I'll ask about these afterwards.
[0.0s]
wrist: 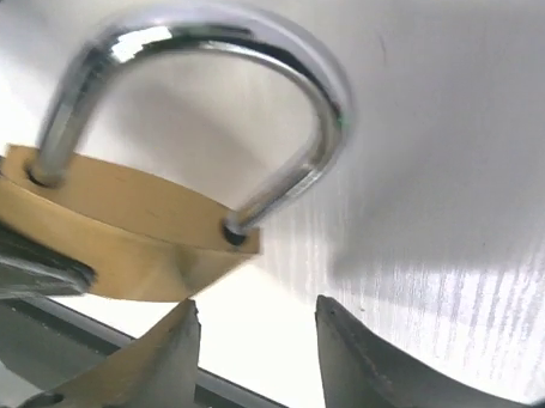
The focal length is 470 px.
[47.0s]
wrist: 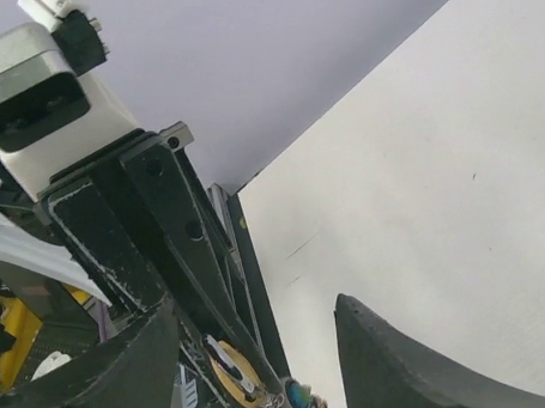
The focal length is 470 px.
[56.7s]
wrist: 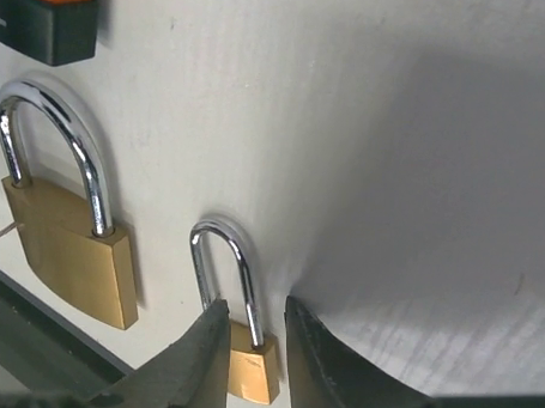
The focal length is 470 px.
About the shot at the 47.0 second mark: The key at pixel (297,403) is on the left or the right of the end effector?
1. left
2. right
2
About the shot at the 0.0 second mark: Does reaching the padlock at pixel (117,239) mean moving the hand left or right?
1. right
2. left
2
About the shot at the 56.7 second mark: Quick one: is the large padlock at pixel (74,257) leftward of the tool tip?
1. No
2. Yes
2
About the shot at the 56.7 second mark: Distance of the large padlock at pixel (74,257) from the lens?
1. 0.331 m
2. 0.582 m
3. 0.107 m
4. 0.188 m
4
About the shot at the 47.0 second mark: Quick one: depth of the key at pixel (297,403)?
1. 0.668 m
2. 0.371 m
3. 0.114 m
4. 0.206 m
4
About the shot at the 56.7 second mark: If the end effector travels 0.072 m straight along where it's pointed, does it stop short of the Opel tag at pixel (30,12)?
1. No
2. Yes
1
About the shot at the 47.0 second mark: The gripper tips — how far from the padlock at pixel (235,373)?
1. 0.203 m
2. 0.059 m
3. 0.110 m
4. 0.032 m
2
